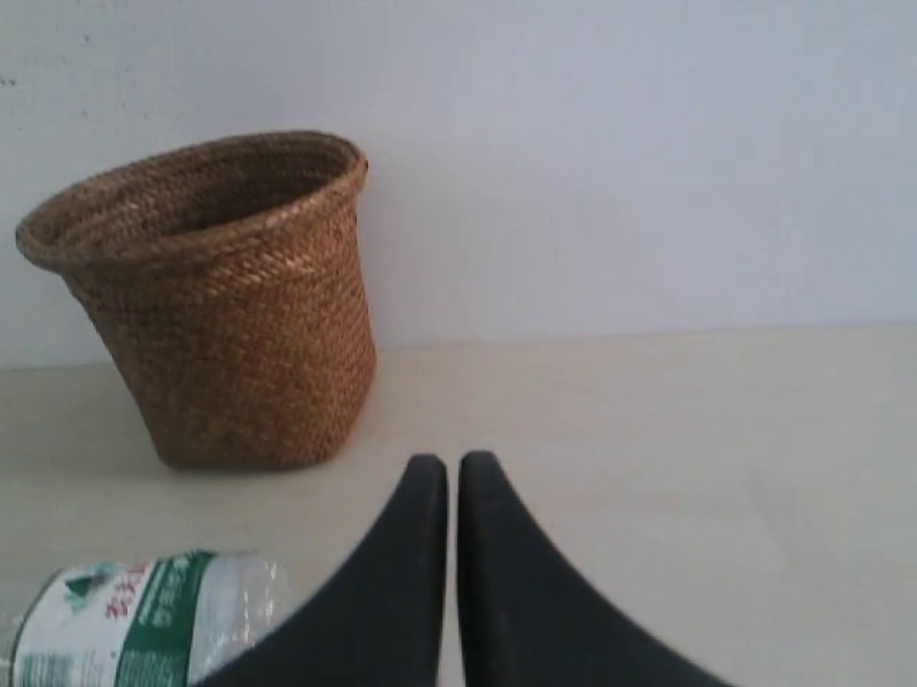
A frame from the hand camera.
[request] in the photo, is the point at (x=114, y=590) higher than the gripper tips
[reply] No.
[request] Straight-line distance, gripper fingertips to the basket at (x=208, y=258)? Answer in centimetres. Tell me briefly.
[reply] Approximately 38.6 cm.
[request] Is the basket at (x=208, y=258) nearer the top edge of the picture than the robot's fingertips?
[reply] Yes.
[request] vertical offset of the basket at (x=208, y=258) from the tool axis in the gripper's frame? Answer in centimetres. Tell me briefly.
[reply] You'd move 5.4 cm down.
